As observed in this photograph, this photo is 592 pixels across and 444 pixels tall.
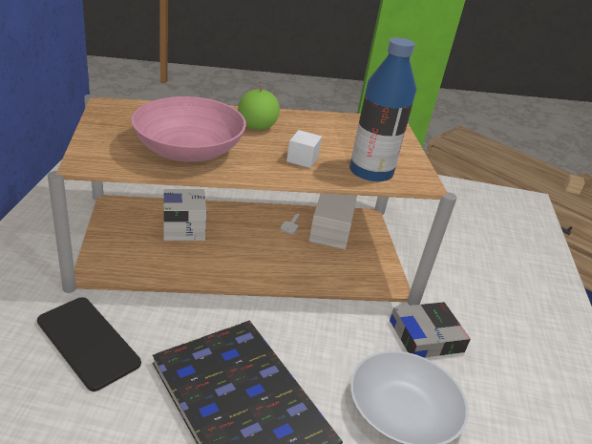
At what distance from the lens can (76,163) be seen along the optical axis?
2.403ft

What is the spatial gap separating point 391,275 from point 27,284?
54.5cm

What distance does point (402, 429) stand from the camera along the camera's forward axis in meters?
0.70

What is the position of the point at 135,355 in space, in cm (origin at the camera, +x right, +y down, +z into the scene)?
(-20.3, 16.9, 72.3)

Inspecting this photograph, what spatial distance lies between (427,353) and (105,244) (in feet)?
1.64

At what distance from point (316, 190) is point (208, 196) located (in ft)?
1.14

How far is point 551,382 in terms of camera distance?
802 millimetres

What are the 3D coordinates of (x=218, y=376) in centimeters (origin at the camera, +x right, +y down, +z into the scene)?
(-9.5, 18.8, 70.6)

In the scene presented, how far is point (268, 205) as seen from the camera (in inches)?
41.05

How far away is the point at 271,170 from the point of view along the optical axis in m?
0.78

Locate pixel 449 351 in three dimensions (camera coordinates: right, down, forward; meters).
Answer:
(0.206, 0.175, 0.811)

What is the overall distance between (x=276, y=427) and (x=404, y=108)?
41.0 centimetres

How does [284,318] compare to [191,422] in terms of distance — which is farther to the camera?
[284,318]

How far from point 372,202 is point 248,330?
0.43m

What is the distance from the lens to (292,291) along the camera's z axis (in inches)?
34.07

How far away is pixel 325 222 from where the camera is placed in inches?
37.17

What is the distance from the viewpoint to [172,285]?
0.84 m

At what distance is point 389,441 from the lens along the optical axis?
27.08 inches

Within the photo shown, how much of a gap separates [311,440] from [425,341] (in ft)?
0.73
